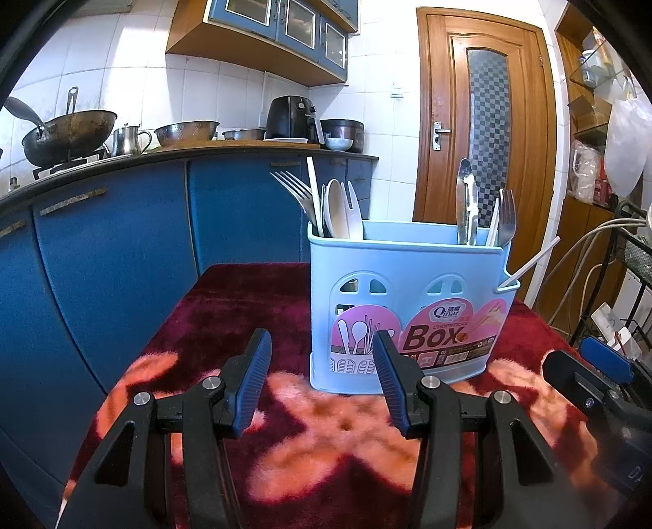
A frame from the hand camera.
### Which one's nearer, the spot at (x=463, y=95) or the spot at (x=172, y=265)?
Closer: the spot at (x=172, y=265)

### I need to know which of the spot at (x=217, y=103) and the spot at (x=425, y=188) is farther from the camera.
The spot at (x=425, y=188), by depth.

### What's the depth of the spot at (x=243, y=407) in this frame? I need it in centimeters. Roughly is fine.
Approximately 7 cm.

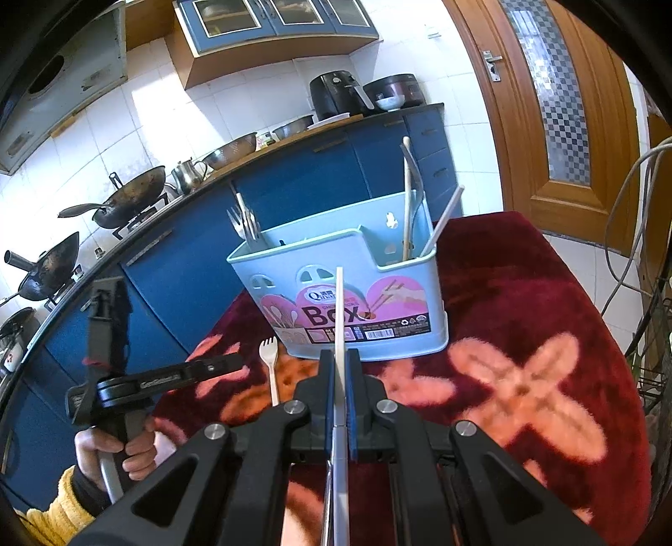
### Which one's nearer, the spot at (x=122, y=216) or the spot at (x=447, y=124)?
Closer: the spot at (x=122, y=216)

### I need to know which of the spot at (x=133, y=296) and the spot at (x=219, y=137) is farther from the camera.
The spot at (x=219, y=137), by depth.

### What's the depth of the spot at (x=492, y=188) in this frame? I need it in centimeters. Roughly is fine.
Approximately 125 cm.

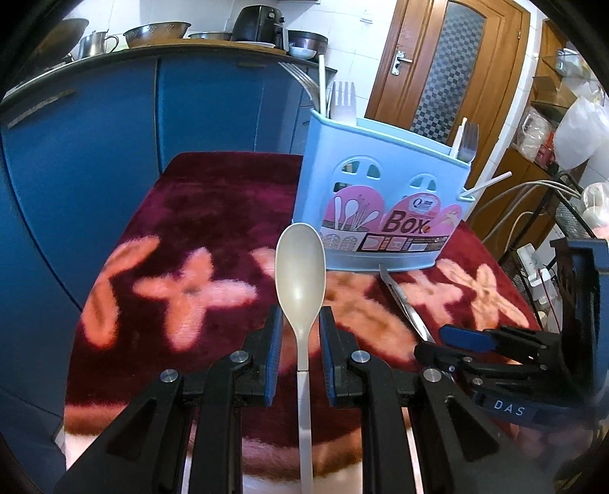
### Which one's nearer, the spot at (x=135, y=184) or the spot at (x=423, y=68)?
Closer: the spot at (x=135, y=184)

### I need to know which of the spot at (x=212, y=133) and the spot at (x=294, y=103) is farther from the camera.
The spot at (x=294, y=103), by depth.

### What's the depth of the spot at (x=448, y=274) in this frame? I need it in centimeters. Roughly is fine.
Approximately 27 cm.

